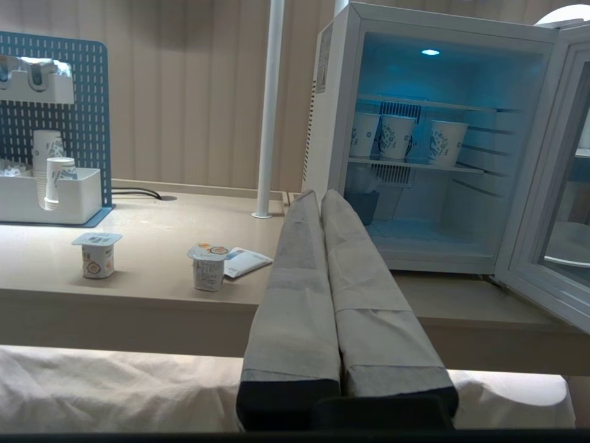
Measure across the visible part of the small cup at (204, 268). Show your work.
Real size ~ 7.4 cm
Edge pixels: (200, 289), (210, 244)
Apparent size = sqrt((210 - 200)**2 + (289 - 244)**2) = 46 px
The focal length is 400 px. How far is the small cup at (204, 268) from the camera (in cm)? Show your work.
Distance from the camera = focal length * real size / apparent size = 400 * 7.4 / 46 = 64.3 cm
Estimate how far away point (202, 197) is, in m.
1.23
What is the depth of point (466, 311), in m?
0.67
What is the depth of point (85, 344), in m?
0.63
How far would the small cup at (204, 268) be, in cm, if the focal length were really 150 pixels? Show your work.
Distance from the camera = focal length * real size / apparent size = 150 * 7.4 / 46 = 24.1 cm
